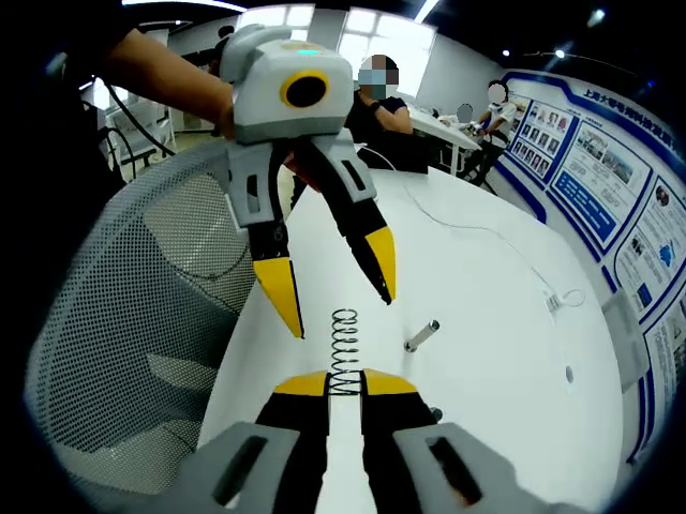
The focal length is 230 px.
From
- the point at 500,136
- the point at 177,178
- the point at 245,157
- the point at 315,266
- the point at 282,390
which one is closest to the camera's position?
the point at 282,390

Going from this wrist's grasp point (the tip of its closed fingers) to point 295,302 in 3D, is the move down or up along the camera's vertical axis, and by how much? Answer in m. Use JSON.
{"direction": "up", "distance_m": 0.041}

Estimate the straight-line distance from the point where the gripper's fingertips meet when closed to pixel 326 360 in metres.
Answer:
0.102

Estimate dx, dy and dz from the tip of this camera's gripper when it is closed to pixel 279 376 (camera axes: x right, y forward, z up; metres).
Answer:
(-0.070, 0.070, -0.047)

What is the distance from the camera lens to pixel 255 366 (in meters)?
0.196

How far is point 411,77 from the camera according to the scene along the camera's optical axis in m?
2.963

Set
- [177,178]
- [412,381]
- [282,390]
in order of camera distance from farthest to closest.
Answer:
1. [412,381]
2. [177,178]
3. [282,390]

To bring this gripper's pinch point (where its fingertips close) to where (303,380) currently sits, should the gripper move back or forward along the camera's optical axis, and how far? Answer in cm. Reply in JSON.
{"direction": "back", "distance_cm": 3.8}

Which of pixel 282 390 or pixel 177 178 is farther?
pixel 177 178

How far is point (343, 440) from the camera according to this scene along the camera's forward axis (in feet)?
0.540

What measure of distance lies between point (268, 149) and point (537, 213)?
3.106m

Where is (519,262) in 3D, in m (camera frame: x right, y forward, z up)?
(0.421, 0.435, 0.005)

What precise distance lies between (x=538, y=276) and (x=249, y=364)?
63.7cm

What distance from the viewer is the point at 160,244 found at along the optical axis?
0.168 meters

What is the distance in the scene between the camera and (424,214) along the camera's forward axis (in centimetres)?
45.5

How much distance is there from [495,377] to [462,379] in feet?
0.208

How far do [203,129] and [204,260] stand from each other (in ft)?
12.252

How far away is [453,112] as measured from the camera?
323.8 cm

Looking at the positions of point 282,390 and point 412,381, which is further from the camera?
point 412,381

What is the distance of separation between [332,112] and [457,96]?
15.389ft

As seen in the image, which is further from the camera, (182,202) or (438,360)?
(438,360)

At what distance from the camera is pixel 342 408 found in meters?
0.187

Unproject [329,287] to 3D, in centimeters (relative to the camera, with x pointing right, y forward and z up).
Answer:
(-2.2, 28.0, -2.8)

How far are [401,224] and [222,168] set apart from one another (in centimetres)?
31.4

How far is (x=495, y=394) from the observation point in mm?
215

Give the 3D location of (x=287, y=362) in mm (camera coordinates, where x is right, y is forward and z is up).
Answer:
(-59, 207, -98)

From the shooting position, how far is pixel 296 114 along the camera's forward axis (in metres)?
0.110
